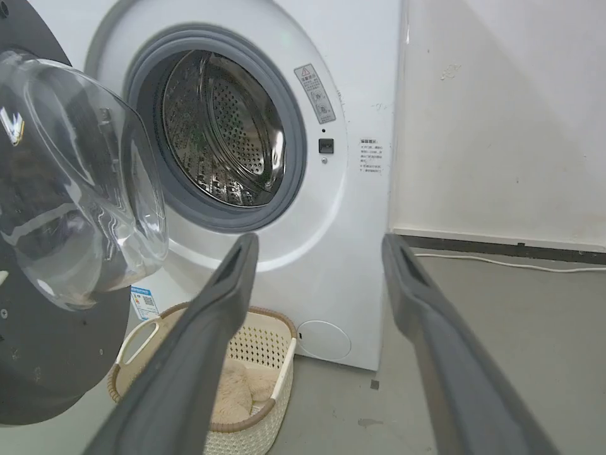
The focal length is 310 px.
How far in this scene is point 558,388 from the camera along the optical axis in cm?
58.5

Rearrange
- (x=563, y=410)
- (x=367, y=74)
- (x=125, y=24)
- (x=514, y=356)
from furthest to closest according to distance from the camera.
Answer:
(x=514, y=356)
(x=563, y=410)
(x=125, y=24)
(x=367, y=74)

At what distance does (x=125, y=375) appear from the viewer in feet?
1.751

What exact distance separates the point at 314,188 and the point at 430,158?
22.22 inches

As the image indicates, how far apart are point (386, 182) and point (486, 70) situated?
0.591 m

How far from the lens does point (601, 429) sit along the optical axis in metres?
0.508

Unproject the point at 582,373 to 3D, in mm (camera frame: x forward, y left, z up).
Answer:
(606, -583, -304)

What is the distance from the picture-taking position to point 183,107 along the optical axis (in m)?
0.651

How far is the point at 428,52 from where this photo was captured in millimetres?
782

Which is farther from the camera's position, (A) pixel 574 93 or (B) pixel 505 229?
(B) pixel 505 229

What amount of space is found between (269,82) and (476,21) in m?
0.628

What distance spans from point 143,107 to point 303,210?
1.101 feet

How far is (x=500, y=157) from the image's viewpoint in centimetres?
84.3

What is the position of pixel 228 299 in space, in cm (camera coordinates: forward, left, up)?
(8.1, 1.9, -1.9)

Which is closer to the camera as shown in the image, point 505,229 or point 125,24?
point 125,24

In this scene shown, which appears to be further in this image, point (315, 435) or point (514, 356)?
point (514, 356)

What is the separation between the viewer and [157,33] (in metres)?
0.456

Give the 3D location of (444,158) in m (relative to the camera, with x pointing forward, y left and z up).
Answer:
(0.890, -0.412, 0.202)

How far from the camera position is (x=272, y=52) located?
16.40 inches

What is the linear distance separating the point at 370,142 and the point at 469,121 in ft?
1.904

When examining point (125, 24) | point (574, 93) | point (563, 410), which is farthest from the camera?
point (574, 93)

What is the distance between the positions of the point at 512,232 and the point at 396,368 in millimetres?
589

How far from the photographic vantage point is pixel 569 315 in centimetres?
74.1
